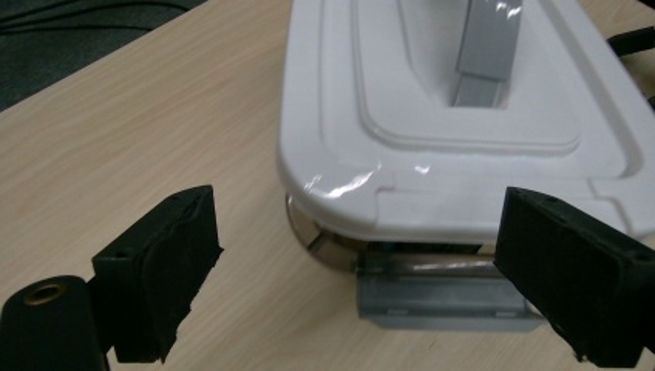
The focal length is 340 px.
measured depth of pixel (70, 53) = 115.1 cm
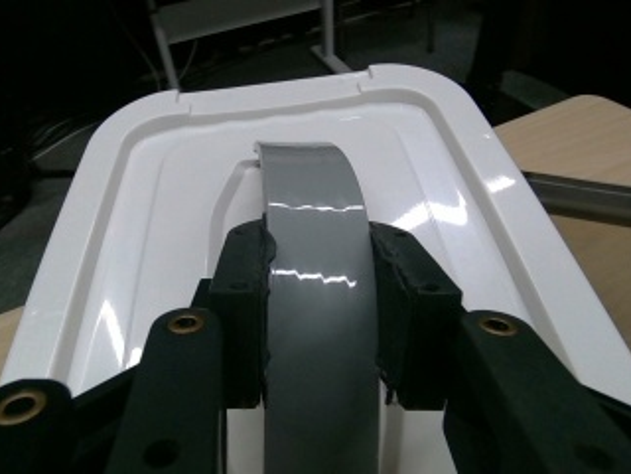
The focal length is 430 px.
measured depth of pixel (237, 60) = 215.6 cm
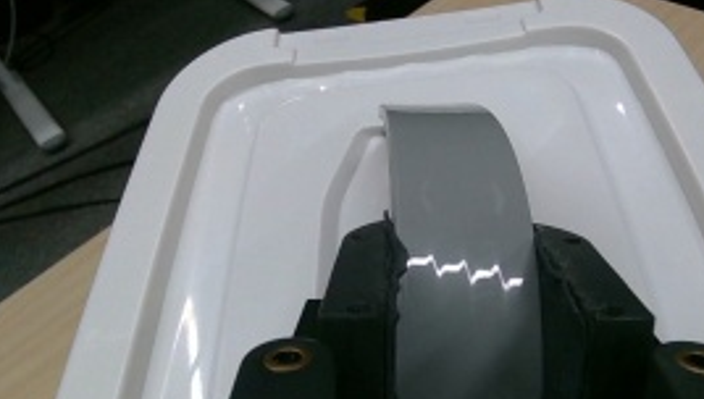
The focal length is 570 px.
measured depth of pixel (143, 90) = 170.6 cm
